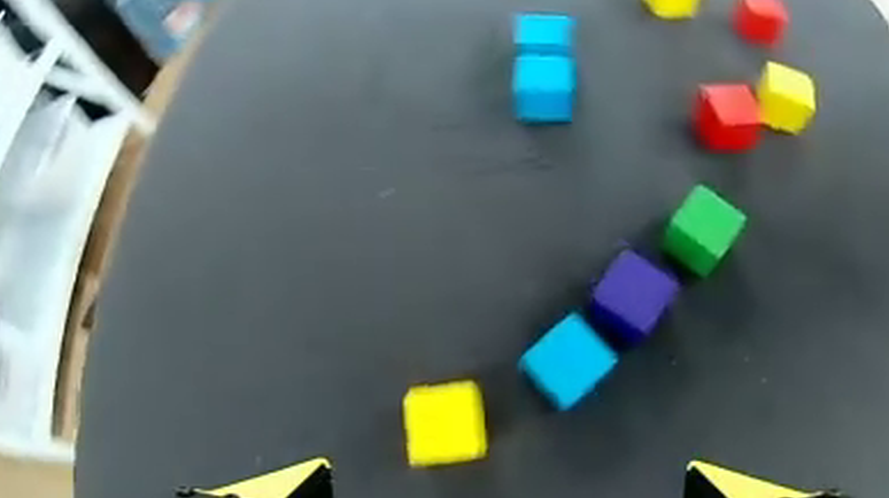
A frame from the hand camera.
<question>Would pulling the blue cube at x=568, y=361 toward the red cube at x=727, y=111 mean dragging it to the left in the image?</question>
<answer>no</answer>
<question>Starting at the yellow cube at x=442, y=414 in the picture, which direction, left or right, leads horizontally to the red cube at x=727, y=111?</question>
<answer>right</answer>
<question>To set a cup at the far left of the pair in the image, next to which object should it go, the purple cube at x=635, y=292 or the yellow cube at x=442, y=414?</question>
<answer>the yellow cube</answer>
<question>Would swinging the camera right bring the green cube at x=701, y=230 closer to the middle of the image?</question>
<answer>yes</answer>
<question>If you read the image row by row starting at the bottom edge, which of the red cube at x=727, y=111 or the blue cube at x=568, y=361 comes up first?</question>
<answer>the blue cube</answer>
